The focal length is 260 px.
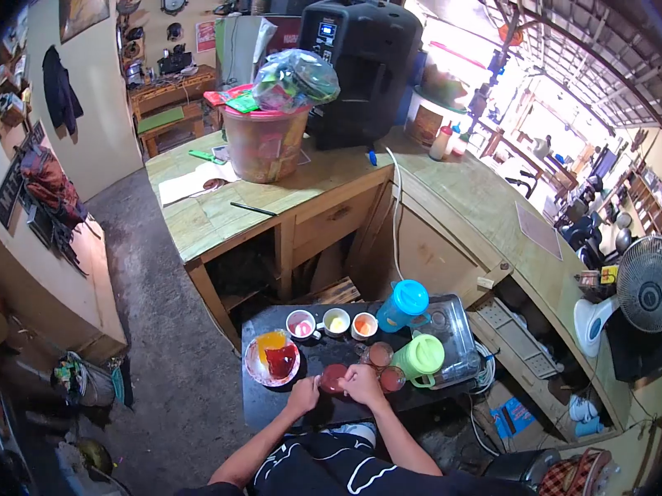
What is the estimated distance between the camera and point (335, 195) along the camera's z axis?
79.1 cm

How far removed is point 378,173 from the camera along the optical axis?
2.843 feet

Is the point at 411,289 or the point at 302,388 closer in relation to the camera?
the point at 302,388

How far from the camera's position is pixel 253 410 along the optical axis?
0.610 meters

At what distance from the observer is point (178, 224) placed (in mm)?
574

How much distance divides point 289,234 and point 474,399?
1.414m

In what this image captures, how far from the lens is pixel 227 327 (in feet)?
2.988

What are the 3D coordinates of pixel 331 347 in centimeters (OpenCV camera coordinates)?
(0.0, 31.1, 75.4)

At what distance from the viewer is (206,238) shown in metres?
0.571

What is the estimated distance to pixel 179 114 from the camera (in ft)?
6.471

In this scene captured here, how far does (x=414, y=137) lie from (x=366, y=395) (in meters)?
0.976

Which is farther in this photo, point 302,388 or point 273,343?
point 273,343

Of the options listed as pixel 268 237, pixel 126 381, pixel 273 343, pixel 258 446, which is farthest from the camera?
pixel 126 381

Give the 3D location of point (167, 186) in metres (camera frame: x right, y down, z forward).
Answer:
(-0.490, -0.186, 0.636)

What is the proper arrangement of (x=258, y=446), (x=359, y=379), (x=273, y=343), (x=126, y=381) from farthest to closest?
(x=126, y=381)
(x=273, y=343)
(x=359, y=379)
(x=258, y=446)

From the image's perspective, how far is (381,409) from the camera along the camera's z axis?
0.444 meters

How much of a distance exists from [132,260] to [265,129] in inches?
63.66

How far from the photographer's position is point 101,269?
1.189 metres

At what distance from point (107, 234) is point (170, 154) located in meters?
1.494

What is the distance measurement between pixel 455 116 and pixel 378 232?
23.80 inches

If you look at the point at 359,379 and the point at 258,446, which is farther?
the point at 359,379

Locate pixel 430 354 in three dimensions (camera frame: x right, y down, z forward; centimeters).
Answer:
(25.6, 27.5, 58.2)

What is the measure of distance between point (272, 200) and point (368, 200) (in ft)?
1.465
